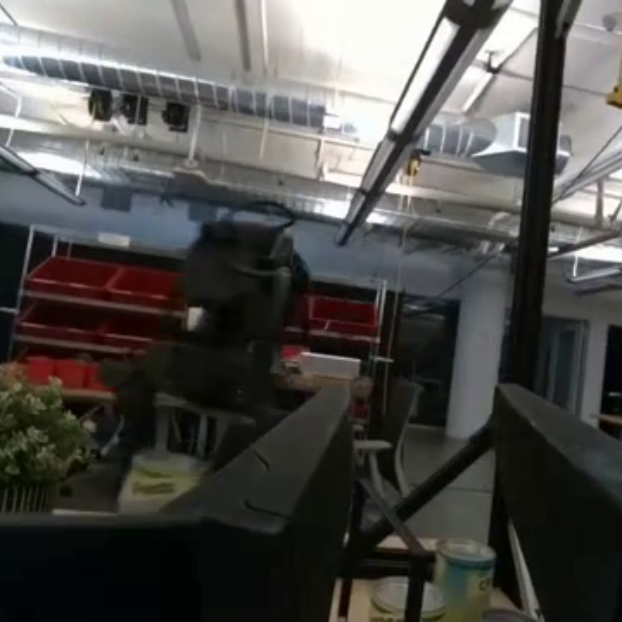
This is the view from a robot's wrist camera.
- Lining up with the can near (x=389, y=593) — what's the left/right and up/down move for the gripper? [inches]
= 0 to the left, 13 down
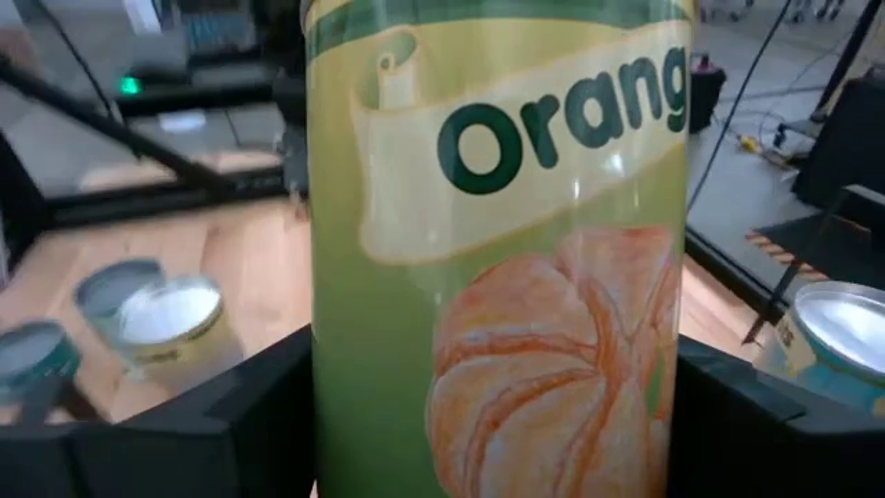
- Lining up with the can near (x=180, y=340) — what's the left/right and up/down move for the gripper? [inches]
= 7 to the left, 4 down
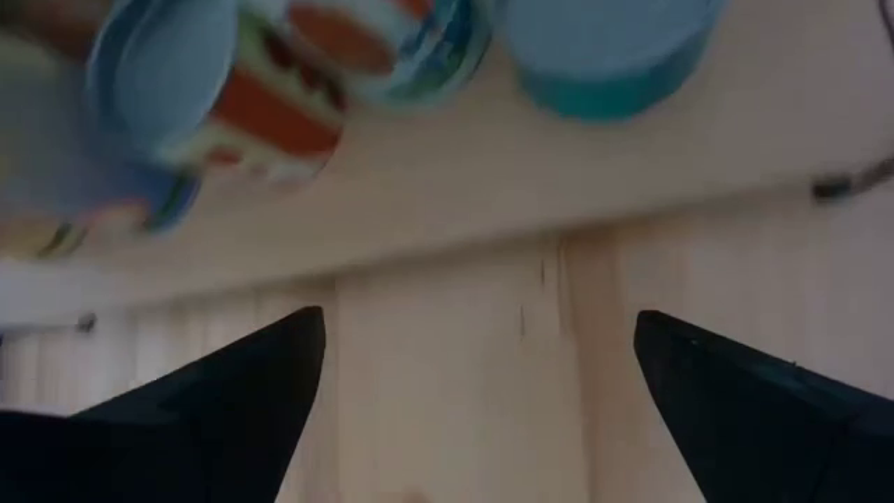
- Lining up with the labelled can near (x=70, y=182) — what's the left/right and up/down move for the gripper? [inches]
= 6 to the left, 1 up
